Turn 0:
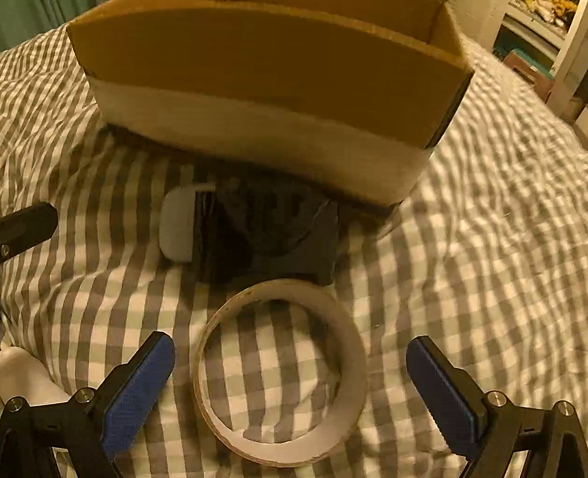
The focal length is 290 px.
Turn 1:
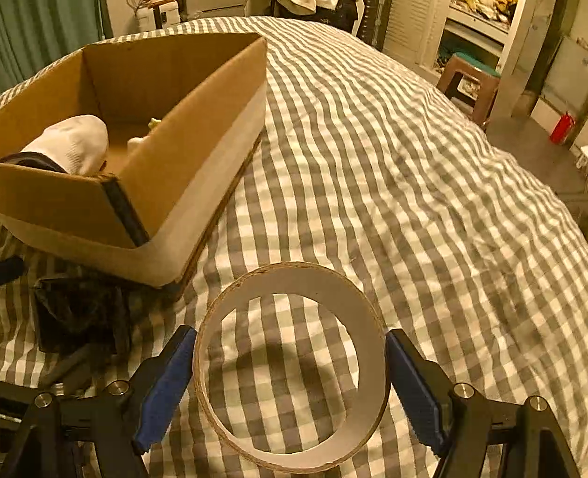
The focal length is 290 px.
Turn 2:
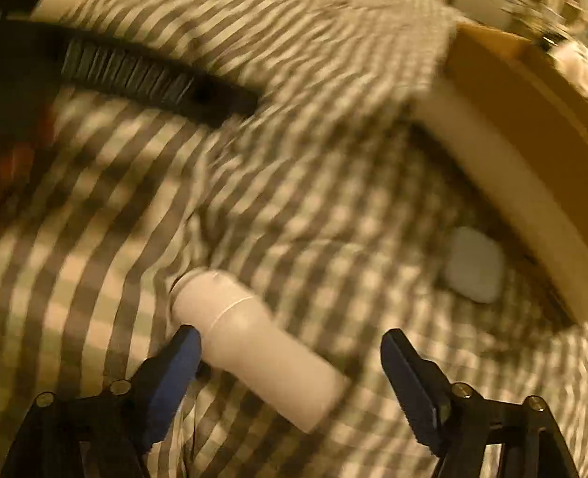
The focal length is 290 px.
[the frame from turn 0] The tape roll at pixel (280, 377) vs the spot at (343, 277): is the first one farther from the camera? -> nope
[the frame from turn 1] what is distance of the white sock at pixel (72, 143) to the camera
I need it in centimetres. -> The depth at the white sock at pixel (72, 143) is 17.6 cm.
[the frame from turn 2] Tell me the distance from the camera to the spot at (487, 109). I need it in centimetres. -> The distance from the camera to the spot at (487, 109) comes out to 13.4 cm.
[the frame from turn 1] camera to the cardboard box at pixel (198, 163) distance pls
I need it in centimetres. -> The estimated depth of the cardboard box at pixel (198, 163) from the camera is 15.2 cm.
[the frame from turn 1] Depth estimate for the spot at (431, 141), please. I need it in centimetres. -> The spot at (431, 141) lies at roughly 26.8 cm from the camera.
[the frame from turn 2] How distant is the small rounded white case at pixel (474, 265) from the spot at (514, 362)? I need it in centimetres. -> distance from the spot at (514, 362) to the small rounded white case at pixel (474, 265) is roughly 7.8 cm
